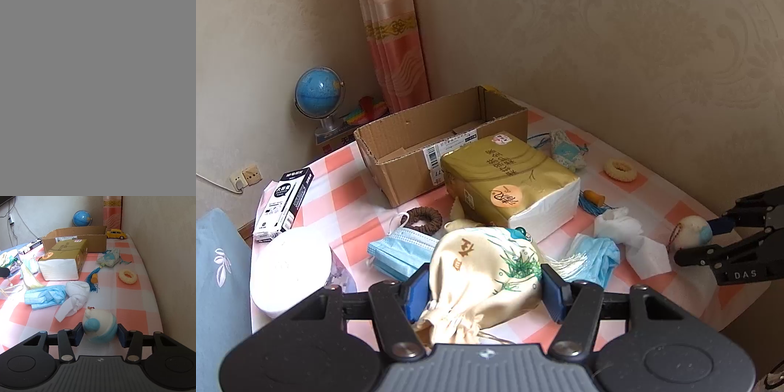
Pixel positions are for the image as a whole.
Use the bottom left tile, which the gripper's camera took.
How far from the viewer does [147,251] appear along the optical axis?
0.284m

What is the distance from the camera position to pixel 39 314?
0.193 m

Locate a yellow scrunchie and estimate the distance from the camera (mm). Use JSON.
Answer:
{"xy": [127, 276], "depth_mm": 260}

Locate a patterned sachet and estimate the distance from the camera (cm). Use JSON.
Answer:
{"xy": [109, 259], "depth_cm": 28.2}

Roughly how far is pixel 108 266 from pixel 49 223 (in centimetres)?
135.3

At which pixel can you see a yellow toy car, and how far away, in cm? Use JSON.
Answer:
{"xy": [116, 234], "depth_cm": 45.2}

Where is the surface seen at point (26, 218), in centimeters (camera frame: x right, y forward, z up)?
(-97.6, 102.2, 104.0)

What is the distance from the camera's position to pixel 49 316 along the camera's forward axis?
0.621 ft

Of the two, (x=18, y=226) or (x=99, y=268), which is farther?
(x=18, y=226)

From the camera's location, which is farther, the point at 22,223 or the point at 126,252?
the point at 22,223

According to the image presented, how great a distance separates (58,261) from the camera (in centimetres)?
22.4

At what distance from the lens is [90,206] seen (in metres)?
0.993

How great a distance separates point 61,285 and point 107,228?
2.695ft

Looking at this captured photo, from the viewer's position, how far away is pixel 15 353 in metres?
0.046

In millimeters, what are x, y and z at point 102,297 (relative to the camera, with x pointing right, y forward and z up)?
(9, 217, -7)

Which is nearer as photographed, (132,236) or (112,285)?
(112,285)

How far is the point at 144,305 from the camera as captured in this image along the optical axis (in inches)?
7.85

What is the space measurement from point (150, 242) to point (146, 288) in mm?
135

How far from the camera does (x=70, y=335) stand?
9.7 cm

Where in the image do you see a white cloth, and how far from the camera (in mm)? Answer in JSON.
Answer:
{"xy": [76, 298], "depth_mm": 180}

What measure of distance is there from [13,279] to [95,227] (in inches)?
14.22
